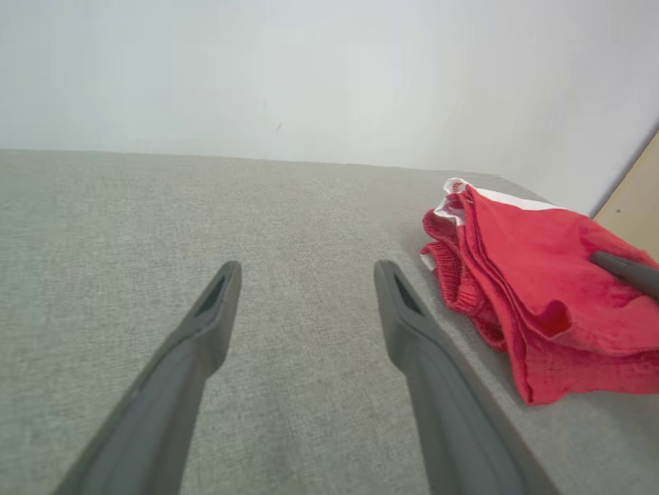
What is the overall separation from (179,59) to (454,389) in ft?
1.673

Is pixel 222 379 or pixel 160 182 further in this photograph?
pixel 160 182

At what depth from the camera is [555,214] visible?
0.933 ft

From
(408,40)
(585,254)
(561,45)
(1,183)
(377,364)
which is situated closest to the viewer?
(377,364)

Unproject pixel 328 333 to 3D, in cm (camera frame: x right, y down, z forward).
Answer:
(-0.1, 4.8, 19.1)

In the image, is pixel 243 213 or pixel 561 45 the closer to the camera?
pixel 243 213

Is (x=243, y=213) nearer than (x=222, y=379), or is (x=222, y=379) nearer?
(x=222, y=379)

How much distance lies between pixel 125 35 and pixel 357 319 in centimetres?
44.7

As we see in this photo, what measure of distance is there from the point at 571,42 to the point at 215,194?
0.882 m

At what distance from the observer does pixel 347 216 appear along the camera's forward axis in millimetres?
311

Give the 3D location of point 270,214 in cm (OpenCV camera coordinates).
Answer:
(-5.0, -2.7, 27.4)

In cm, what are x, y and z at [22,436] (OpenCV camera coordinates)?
(-11.1, 6.9, 11.0)

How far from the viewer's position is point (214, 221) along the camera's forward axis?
0.796 ft

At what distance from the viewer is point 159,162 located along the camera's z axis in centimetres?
31.3

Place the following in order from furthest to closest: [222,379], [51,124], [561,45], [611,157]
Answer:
[611,157]
[561,45]
[51,124]
[222,379]

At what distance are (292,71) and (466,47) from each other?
0.351 m

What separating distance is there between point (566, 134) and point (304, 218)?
95.4 centimetres

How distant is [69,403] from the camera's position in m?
0.123

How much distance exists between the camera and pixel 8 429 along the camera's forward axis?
110mm

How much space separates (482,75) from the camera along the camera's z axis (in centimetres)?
68.5

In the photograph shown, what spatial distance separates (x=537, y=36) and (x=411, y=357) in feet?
2.839

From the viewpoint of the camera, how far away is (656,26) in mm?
854

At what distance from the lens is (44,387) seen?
0.124 m
